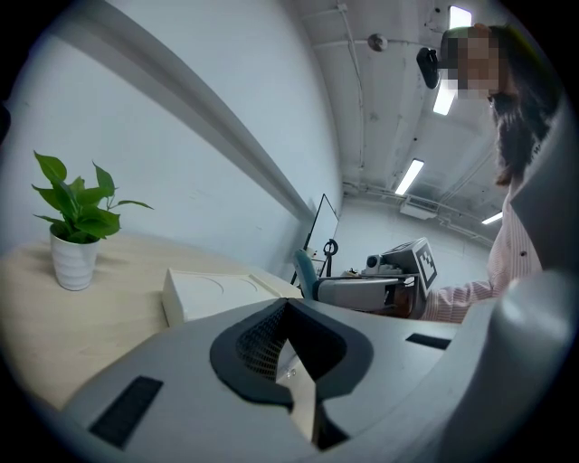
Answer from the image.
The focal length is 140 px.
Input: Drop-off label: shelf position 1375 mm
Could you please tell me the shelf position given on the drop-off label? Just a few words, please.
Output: 1375 mm
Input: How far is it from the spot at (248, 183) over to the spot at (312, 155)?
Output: 94.3cm.
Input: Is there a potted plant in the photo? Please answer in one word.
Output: Yes
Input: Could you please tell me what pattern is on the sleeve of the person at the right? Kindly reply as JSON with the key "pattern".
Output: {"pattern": "striped"}
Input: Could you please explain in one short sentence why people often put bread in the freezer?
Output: Freezing bread keeps it from going stale or mouldy for longer.
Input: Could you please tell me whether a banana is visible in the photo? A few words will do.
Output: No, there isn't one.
